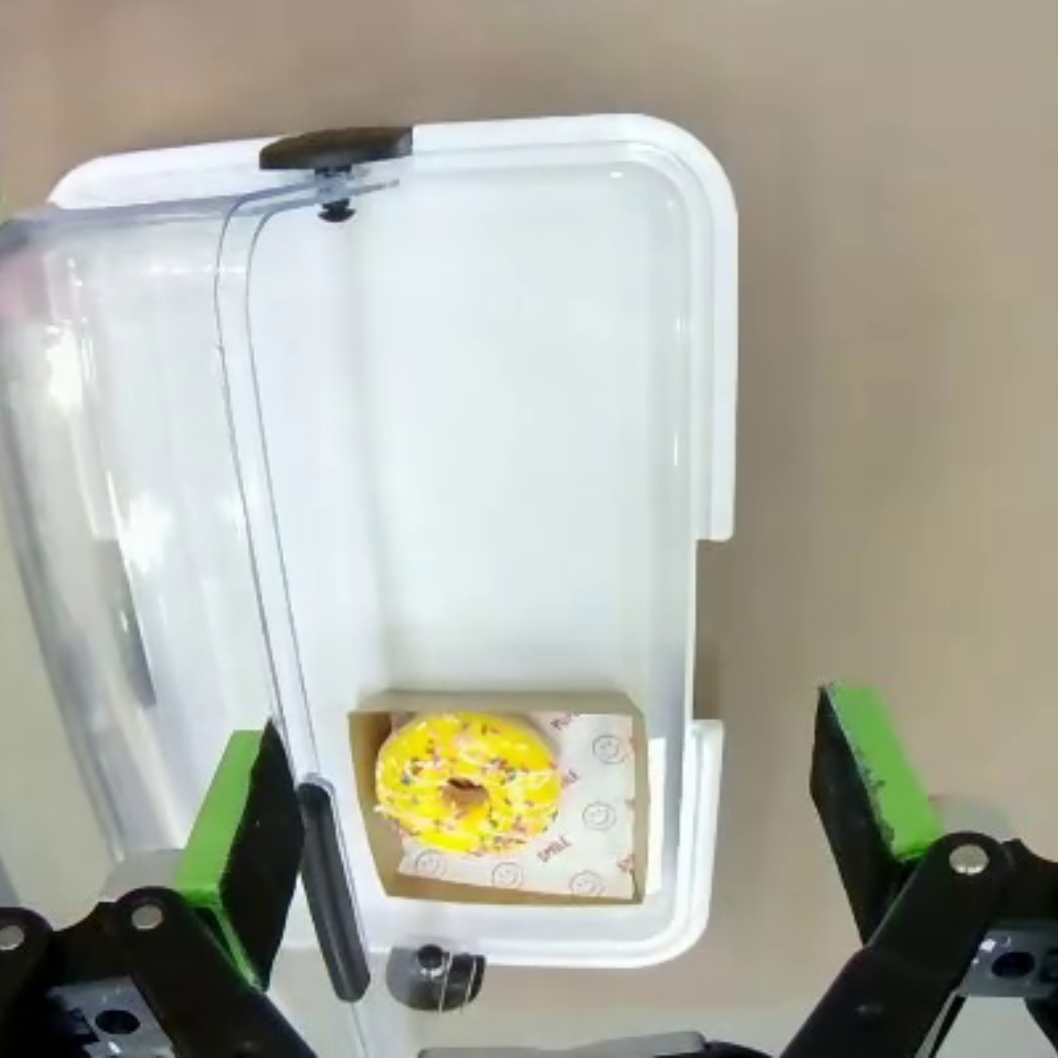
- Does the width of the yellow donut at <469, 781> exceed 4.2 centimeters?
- yes
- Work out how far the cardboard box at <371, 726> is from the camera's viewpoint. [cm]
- The camera is 45.3 centimeters from the cardboard box at <371, 726>.
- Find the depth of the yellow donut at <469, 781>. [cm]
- I'd say 45.5 centimeters.
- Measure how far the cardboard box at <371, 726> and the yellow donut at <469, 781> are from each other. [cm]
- Roughly 5.6 centimeters in a straight line.
